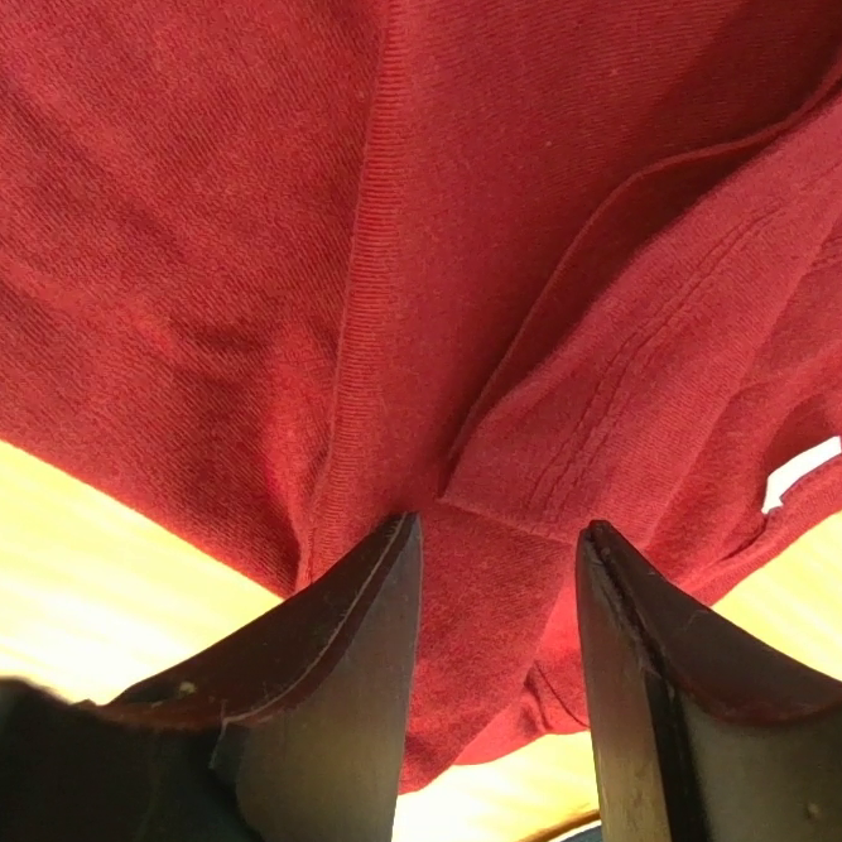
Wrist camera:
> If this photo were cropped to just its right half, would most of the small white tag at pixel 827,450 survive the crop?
yes
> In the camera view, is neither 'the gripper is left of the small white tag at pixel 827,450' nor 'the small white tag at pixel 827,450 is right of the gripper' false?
yes
